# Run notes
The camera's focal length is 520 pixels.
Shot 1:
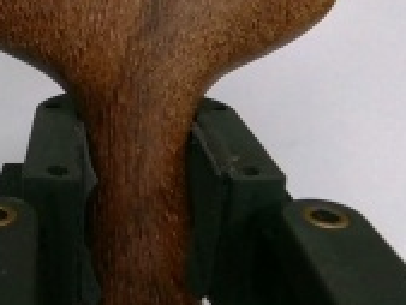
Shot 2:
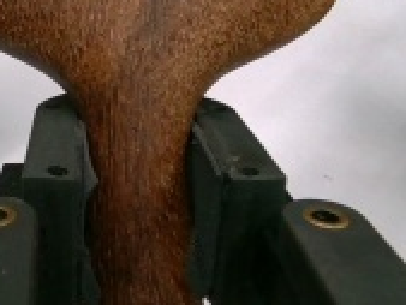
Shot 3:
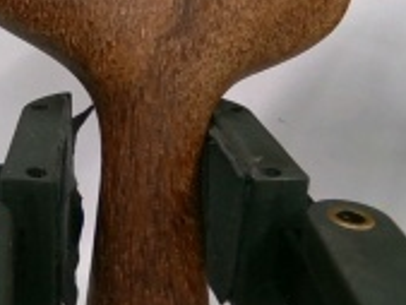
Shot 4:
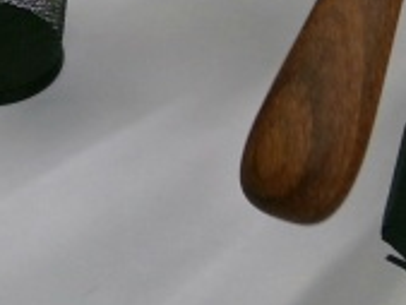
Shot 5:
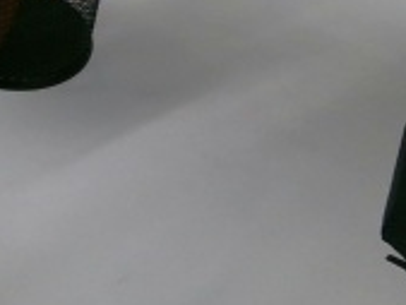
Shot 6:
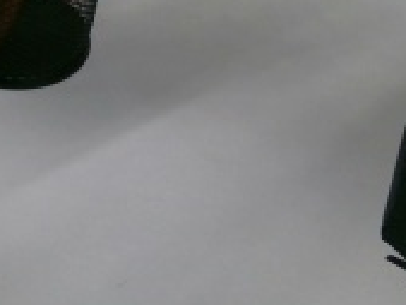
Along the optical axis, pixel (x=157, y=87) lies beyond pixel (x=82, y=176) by 5.3 cm.
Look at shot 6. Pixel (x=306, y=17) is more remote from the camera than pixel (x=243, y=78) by 6.6 cm.
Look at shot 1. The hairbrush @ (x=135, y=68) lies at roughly 8.0 cm from the camera.
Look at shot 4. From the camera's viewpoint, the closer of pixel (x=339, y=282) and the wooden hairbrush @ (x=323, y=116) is the wooden hairbrush @ (x=323, y=116).
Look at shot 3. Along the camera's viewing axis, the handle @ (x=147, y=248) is 8.5 cm out.
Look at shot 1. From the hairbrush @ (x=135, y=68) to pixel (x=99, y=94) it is 0.7 cm.
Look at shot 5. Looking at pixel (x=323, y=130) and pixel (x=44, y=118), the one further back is pixel (x=323, y=130).
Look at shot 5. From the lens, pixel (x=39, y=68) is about 23.4 cm away.
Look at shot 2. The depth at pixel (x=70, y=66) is 8.4 cm.
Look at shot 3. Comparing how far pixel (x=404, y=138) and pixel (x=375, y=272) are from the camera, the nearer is pixel (x=375, y=272).
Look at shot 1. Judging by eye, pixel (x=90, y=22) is 7.8 cm from the camera.
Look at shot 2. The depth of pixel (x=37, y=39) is 8.3 cm.
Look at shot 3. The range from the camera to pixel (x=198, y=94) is 9.1 cm.
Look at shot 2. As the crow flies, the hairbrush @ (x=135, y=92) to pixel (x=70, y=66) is 1.2 cm.
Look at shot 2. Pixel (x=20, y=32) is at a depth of 8.3 cm.
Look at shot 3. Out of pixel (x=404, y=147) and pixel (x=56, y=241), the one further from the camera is pixel (x=404, y=147).
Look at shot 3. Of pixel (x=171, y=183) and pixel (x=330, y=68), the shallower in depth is pixel (x=171, y=183).
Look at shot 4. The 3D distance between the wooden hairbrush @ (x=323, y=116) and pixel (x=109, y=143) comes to 12.1 cm.
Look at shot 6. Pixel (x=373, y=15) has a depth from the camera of 38.8 cm.
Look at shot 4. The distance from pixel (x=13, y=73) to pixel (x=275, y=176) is 14.5 cm.
